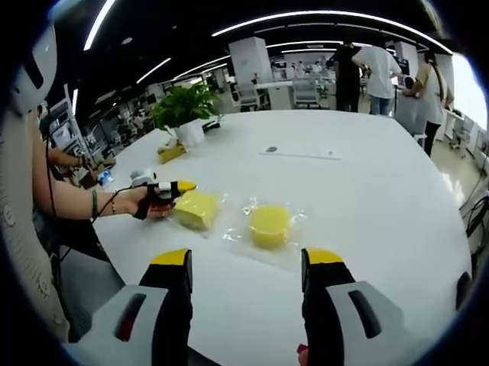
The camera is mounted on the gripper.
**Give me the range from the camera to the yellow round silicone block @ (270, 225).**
Roughly 27.7 cm.

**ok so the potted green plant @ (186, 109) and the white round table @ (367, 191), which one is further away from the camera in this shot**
The potted green plant is further.

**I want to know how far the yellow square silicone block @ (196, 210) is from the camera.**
The yellow square silicone block @ (196, 210) sits about 34.9 cm away.

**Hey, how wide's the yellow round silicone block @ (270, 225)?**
Just about 7.1 cm.

